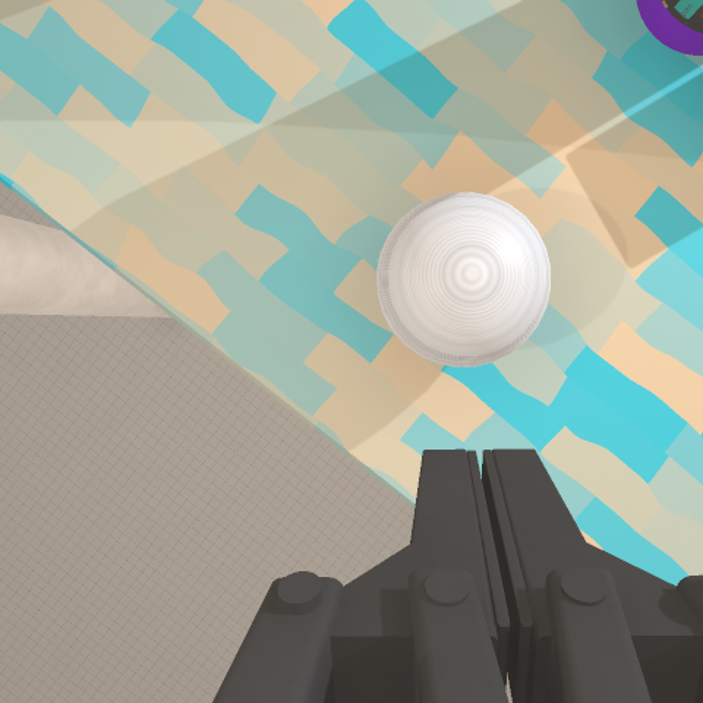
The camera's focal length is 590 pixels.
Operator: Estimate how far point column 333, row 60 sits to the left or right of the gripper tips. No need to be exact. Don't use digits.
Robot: left: four centimetres
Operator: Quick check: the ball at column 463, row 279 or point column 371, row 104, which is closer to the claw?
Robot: the ball at column 463, row 279
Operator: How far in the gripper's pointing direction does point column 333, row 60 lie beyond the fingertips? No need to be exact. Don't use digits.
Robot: sixteen centimetres
